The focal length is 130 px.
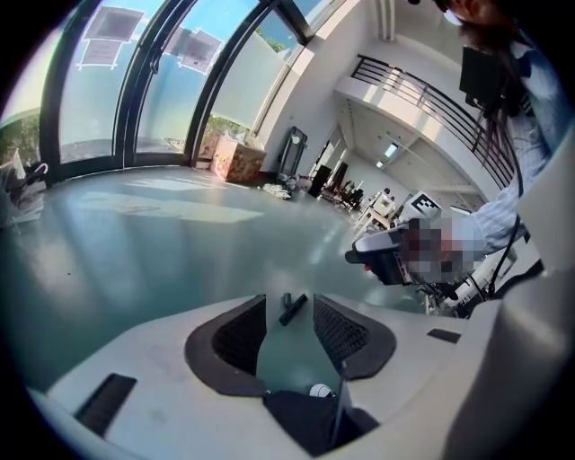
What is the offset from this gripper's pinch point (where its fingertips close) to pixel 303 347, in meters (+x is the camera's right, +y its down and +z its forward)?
(0.050, 0.505, 0.408)

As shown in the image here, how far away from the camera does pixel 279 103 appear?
1.620 m

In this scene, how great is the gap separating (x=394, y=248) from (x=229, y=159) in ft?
5.828

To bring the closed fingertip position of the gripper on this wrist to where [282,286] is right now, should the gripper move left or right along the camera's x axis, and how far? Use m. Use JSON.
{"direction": "left", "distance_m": 0.058}

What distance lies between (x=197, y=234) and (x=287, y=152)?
2173mm

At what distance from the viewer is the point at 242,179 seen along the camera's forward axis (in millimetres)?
1794

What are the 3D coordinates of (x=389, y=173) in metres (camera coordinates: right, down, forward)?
(5.150, -2.892, 5.889)

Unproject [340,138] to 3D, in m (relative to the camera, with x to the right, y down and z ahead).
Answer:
(2.067, -3.738, 4.815)

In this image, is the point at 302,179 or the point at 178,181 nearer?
the point at 178,181

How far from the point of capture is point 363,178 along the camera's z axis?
6492mm

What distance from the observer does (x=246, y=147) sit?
1479 millimetres

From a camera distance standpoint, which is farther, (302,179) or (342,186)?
(342,186)

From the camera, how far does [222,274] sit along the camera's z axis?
64.8 centimetres

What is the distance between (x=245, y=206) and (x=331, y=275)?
1.045m

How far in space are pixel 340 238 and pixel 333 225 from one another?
0.372m

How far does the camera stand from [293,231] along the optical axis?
4.488 feet

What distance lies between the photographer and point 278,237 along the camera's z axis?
116.1cm

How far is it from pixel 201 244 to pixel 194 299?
34.3cm

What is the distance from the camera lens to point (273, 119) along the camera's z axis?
174.1 centimetres

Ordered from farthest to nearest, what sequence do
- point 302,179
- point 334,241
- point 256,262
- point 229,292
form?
point 302,179 > point 334,241 > point 256,262 > point 229,292

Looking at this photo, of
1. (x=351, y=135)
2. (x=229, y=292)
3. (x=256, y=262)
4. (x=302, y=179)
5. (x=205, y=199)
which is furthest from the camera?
(x=351, y=135)

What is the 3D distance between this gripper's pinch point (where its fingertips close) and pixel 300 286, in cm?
79.1

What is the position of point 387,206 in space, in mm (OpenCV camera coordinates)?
(2354, -557, 2872)

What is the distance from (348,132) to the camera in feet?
14.589

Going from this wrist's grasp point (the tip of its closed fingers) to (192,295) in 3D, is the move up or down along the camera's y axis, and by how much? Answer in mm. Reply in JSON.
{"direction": "down", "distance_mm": 240}

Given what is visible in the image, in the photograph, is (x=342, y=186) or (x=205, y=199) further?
(x=342, y=186)

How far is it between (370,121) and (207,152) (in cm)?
420.6
